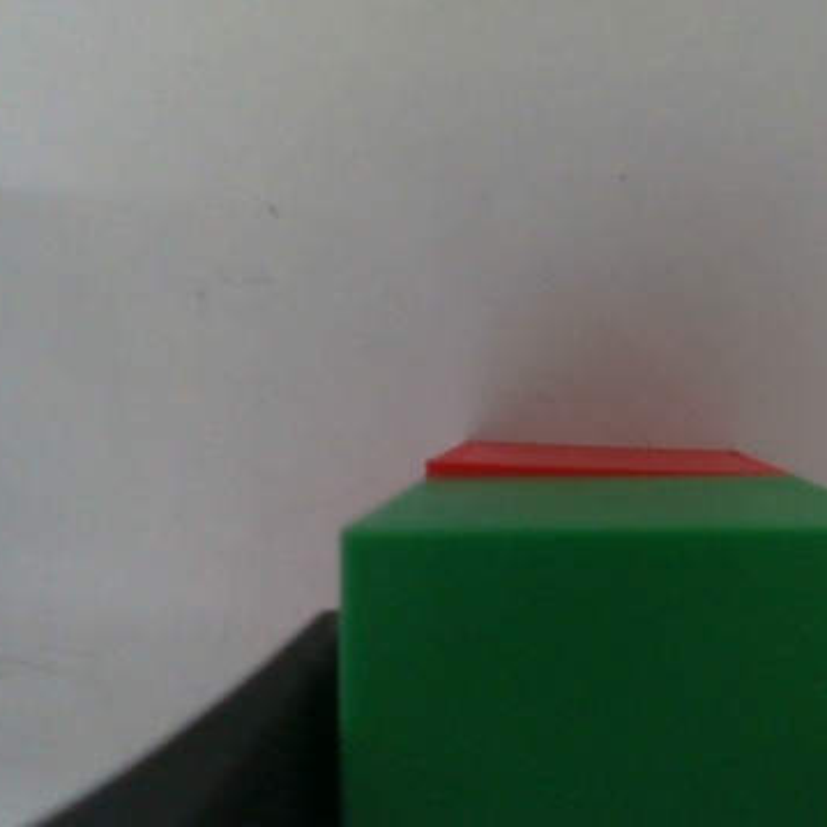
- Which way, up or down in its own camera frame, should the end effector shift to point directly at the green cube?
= up
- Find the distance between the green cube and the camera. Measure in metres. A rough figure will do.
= 0.09
